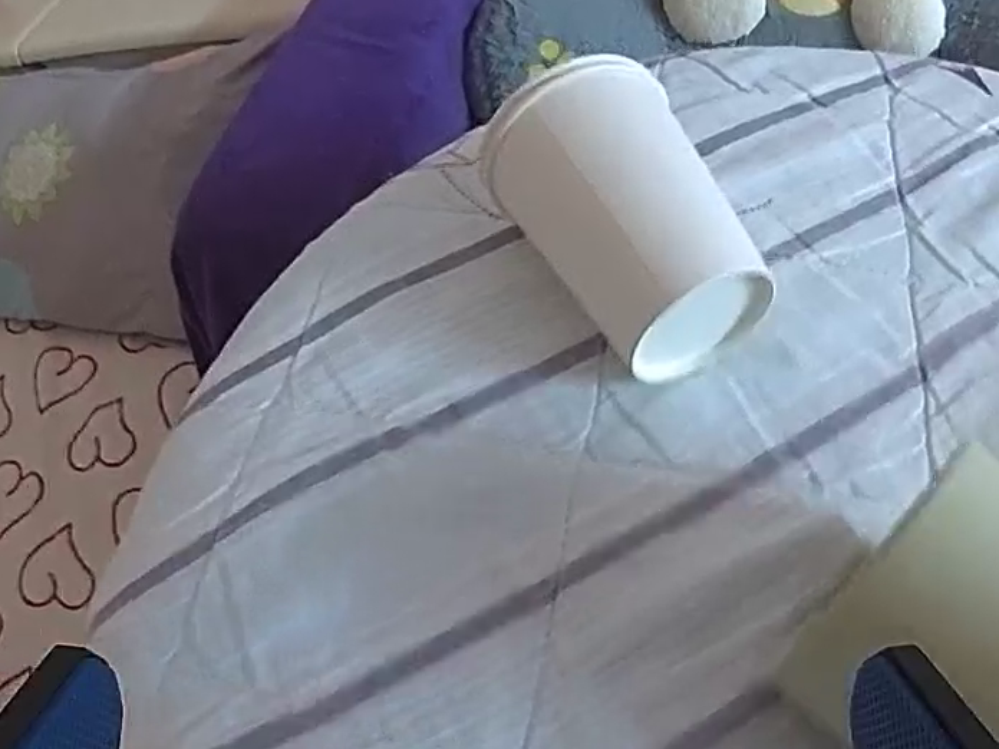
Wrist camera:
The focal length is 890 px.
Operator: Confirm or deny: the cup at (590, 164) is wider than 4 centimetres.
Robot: Yes.
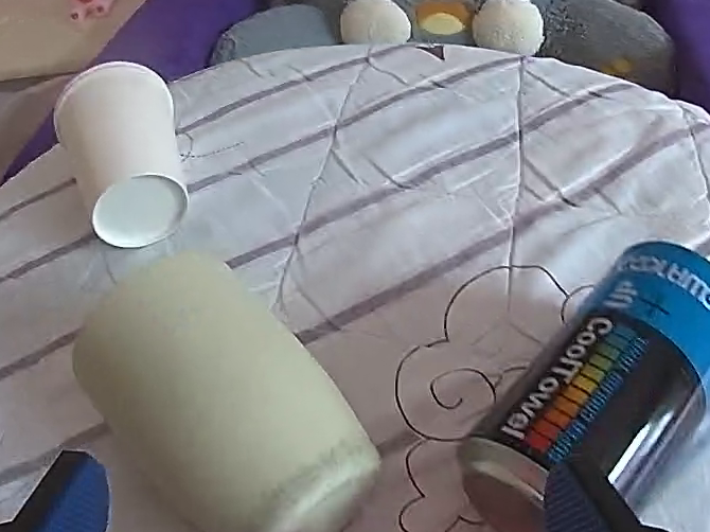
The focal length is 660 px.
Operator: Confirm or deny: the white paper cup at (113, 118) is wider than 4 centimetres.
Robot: Yes.
